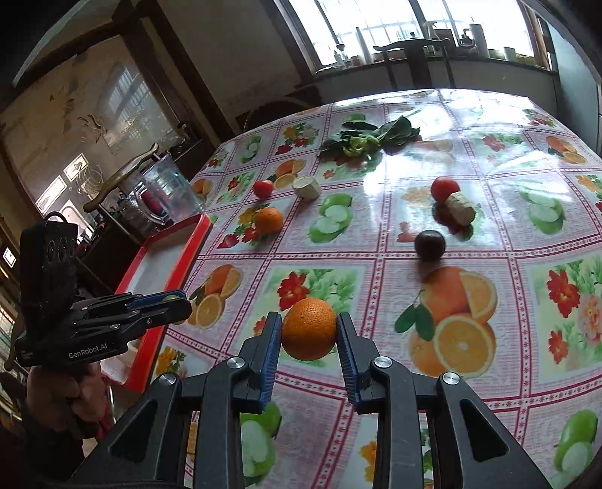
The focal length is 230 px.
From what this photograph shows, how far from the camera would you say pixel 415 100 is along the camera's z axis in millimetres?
355

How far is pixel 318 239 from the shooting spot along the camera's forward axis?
25.2cm

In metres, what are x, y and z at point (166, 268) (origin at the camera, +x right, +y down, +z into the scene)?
(-0.248, 0.017, 0.356)

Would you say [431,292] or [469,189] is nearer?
[431,292]

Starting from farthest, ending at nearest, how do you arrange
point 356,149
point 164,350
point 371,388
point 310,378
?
point 356,149 → point 164,350 → point 310,378 → point 371,388

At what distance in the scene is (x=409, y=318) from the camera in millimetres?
156

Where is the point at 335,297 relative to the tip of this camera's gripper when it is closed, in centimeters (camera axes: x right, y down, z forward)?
(2.3, -0.4, 6.5)

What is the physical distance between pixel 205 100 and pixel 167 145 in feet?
1.83

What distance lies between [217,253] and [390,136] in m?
0.32

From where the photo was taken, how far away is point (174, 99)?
1209mm

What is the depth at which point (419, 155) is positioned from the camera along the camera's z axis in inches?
10.99

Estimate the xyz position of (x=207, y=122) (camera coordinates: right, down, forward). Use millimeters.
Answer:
(-823, -1136, 1551)

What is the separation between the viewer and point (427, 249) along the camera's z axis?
0.560 ft

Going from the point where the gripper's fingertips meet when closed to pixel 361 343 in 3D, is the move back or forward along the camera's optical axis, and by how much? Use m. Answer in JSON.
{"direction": "back", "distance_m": 0.036}

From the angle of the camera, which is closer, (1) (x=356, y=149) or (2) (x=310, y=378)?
(2) (x=310, y=378)

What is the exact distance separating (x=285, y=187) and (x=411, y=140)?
0.725 feet

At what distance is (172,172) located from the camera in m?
0.38

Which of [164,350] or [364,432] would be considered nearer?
[364,432]

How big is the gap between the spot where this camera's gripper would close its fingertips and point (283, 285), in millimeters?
101

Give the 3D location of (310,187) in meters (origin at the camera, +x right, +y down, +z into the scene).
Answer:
(0.004, -0.092, 0.291)

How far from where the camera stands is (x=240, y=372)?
7.4 centimetres

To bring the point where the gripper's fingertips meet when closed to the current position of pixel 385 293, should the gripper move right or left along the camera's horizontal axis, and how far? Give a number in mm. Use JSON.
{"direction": "right", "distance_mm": 63}

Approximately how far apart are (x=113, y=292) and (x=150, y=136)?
1.22 metres

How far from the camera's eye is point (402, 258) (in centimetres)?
19.3

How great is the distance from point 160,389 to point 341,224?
230mm

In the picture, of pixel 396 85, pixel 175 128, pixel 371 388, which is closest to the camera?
pixel 371 388

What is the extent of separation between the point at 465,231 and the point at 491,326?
3.82 inches
